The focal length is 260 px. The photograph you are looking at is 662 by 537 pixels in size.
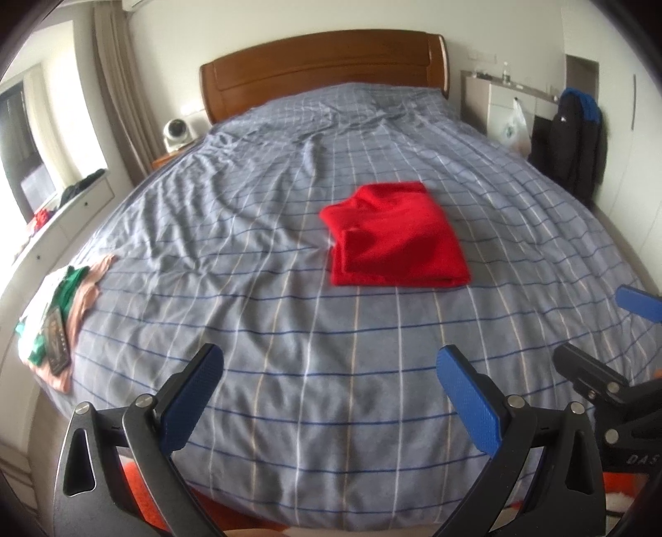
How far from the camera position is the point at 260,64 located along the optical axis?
1.302m

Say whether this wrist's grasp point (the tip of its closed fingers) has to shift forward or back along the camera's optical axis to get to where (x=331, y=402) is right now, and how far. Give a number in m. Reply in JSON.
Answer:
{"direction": "forward", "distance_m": 0.098}

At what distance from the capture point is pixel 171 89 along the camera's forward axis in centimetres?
147.1

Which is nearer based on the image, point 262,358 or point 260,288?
point 262,358

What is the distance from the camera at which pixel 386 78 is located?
1.328m

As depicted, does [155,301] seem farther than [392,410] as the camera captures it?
Yes

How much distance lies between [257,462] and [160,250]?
45.4 cm

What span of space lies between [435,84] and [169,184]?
1761 millimetres

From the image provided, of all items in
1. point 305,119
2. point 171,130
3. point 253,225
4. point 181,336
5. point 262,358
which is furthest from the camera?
point 171,130

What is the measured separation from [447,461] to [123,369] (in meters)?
0.422

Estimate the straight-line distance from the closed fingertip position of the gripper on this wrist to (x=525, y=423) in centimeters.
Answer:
10.1

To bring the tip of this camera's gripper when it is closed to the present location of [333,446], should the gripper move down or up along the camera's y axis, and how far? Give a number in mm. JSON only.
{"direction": "down", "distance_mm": 129}

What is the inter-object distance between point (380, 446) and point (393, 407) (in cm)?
4.2

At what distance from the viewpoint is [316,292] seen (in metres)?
0.331

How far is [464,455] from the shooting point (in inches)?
6.87

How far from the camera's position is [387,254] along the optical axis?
302 mm

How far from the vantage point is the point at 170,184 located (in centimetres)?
73.2

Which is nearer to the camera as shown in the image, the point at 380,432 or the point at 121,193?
the point at 380,432

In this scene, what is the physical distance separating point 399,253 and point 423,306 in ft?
0.234

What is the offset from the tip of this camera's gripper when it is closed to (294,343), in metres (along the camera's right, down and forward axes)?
(-0.039, 0.043, 0.149)

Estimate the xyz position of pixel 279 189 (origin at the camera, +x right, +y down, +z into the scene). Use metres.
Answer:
(-0.113, -0.195, 0.557)

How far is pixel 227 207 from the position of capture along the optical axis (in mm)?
530

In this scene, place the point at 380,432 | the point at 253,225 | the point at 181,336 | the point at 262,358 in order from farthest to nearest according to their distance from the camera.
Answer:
the point at 253,225
the point at 181,336
the point at 262,358
the point at 380,432

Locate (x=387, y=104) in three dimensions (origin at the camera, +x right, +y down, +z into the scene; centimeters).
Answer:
(32.0, -93.4, 115.8)

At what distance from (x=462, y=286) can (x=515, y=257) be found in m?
0.136

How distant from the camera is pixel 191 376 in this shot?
3.12 inches

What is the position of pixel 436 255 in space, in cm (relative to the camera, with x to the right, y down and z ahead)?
(13.8, -2.4, 30.6)
